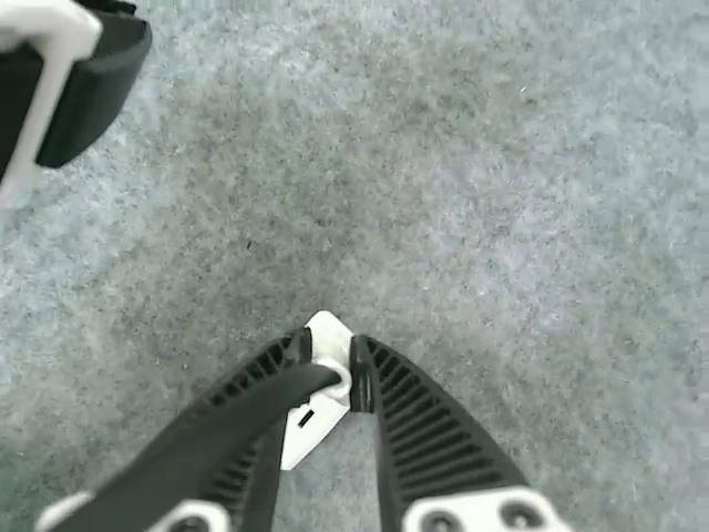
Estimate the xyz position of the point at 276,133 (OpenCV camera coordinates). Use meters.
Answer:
(-0.028, -0.050, 0.195)

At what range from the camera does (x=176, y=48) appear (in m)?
0.194

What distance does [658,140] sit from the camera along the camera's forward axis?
20.8cm

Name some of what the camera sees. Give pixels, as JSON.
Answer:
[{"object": "white plug", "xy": [301, 438]}]

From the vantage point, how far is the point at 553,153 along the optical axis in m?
0.203

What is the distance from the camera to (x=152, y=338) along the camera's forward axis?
187mm

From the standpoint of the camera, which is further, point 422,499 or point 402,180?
point 402,180

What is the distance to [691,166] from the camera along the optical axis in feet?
0.684

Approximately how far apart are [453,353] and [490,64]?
4.56 inches

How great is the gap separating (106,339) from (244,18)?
0.436ft

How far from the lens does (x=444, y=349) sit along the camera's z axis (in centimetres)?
19.6

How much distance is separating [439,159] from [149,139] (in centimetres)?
11.2

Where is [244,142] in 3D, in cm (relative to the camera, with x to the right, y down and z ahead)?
(-4.0, -4.6, 19.4)

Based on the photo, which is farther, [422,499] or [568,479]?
[568,479]

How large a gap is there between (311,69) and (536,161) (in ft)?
0.316

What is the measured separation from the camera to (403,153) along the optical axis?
0.650 feet

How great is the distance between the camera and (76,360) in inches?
7.16
